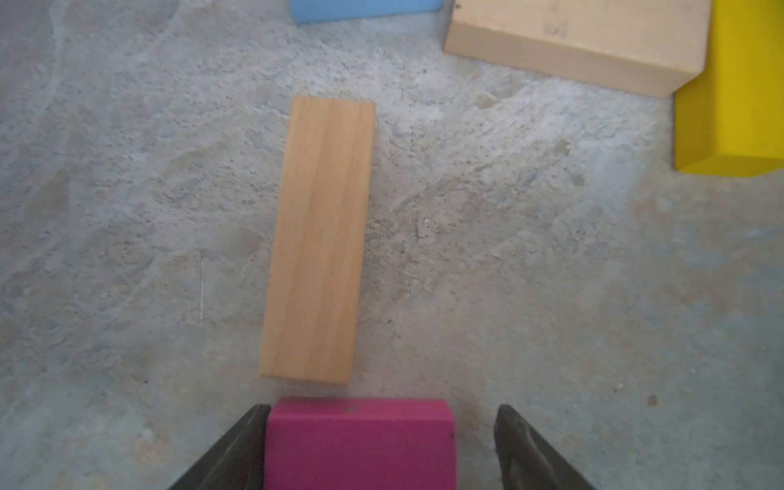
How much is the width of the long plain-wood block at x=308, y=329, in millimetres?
I'd put it at 29 millimetres.
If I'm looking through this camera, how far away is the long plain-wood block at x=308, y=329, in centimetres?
8.8 centimetres.
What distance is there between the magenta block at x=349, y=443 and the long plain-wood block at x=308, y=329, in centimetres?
Roughly 3.4 centimetres.
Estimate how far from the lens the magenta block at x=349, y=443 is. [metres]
0.083 metres or so.
